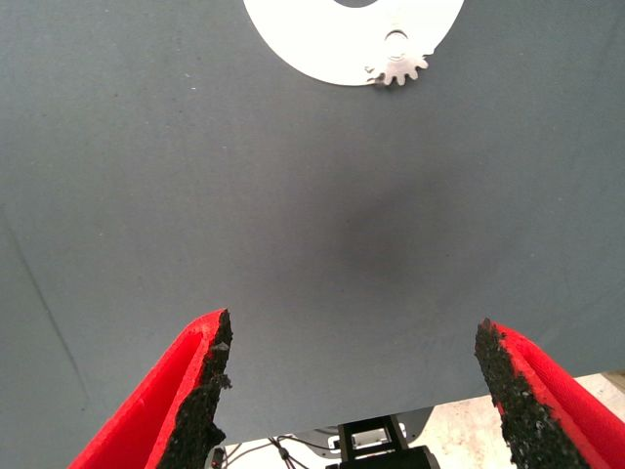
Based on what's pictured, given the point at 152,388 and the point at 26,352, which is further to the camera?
the point at 26,352

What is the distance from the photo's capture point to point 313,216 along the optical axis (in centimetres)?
27.8

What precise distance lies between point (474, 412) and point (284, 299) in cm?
150.8

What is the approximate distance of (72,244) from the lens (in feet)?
0.89

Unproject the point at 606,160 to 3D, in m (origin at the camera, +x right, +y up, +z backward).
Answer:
(0.214, 0.059, -0.281)

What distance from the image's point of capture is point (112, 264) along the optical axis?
278 mm

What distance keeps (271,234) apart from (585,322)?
279 mm

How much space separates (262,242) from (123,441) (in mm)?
221

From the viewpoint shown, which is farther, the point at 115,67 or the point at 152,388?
the point at 115,67

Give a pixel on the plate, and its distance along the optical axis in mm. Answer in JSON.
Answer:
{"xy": [322, 40], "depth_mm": 239}

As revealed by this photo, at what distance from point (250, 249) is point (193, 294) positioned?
0.06 meters

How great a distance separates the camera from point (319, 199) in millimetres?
274

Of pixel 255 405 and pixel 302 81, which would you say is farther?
pixel 255 405

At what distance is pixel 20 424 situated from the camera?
318 mm

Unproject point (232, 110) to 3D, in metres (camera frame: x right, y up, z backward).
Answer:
(-0.057, 0.085, -0.251)

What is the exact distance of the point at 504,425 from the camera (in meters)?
0.09

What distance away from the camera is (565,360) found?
0.34 m

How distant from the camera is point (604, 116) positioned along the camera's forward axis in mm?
270

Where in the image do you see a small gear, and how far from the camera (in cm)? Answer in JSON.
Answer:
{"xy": [400, 66], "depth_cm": 24.5}
